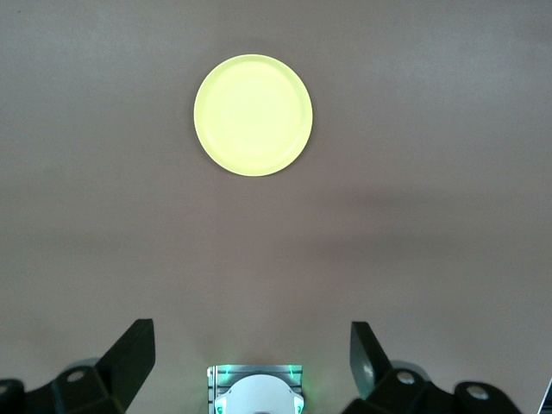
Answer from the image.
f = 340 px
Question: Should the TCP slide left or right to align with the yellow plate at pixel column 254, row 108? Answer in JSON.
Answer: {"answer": "left"}

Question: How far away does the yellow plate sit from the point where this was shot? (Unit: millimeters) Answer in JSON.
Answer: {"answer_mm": 527}

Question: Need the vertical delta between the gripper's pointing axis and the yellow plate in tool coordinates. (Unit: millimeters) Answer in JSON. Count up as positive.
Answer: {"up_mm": 174}

